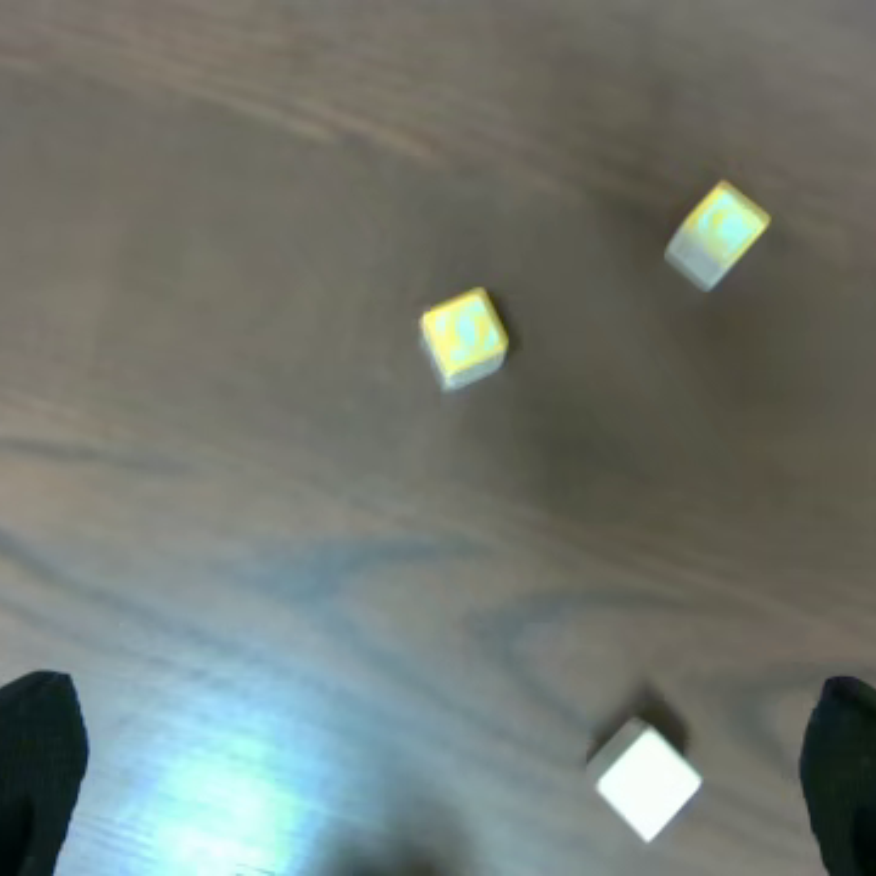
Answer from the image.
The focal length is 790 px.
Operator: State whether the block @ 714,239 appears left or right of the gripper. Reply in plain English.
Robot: Pretty sure it's right.
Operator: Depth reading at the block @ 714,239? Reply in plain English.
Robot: 35.9 cm from the camera.
